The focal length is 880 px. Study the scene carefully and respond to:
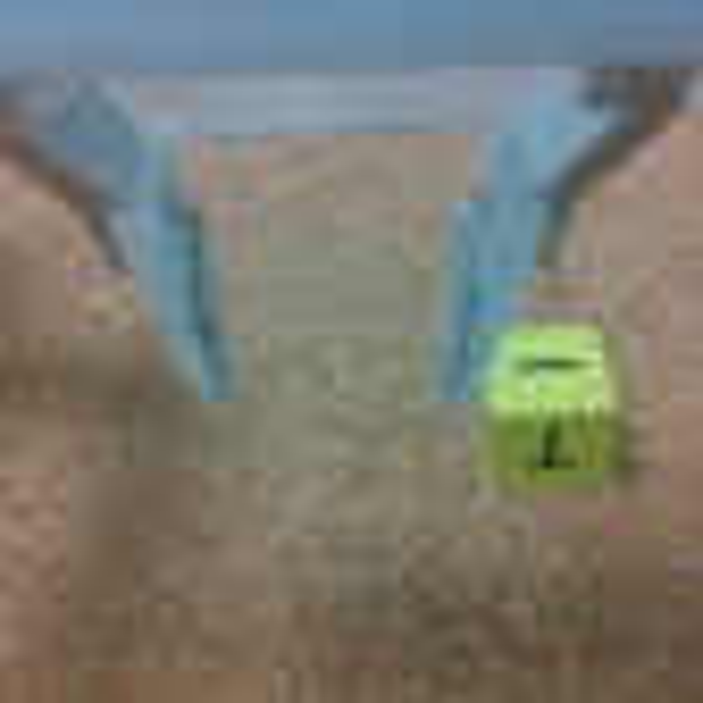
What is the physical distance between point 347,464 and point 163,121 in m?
0.228

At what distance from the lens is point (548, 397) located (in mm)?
246

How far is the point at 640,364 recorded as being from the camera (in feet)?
0.974

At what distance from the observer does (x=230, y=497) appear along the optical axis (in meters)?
0.274

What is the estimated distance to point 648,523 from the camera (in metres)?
0.254

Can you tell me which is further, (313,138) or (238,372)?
(313,138)

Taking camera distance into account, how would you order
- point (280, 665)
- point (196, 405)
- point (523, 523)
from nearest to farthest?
point (280, 665) → point (523, 523) → point (196, 405)

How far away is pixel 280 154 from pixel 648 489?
232 mm

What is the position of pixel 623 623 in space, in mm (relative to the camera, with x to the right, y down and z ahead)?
(69, 71, 233)

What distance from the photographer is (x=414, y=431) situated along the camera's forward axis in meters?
0.286

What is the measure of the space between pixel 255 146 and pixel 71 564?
223mm

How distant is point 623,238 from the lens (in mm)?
344

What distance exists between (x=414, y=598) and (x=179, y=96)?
0.911 feet

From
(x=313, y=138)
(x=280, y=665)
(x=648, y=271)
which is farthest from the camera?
(x=313, y=138)

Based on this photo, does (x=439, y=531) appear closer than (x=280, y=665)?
No

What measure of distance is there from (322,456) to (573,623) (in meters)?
0.092

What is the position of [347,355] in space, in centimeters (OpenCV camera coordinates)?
(-0.5, 0.1, 31.3)

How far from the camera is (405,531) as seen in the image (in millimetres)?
259

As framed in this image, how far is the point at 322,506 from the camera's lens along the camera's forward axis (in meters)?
0.268

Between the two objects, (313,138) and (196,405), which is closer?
(196,405)

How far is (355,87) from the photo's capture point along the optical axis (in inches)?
16.18

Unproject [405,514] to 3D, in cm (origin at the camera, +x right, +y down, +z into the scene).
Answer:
(1.4, 4.9, 26.4)

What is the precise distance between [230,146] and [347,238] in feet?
0.309
